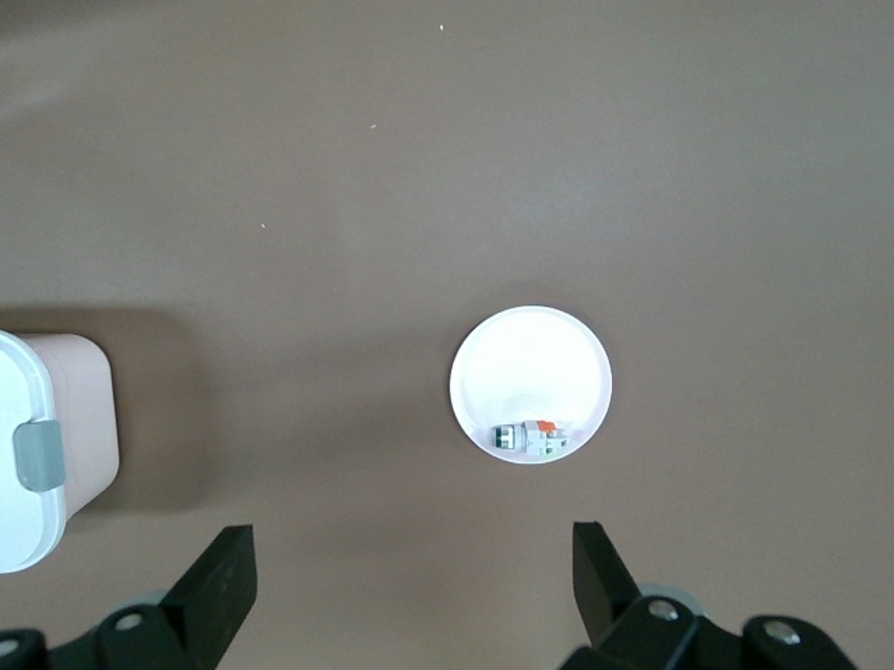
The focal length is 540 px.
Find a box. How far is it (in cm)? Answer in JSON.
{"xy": [41, 447], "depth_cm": 49.1}
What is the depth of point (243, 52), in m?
0.595
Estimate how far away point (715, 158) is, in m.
0.604
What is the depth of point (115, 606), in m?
0.685
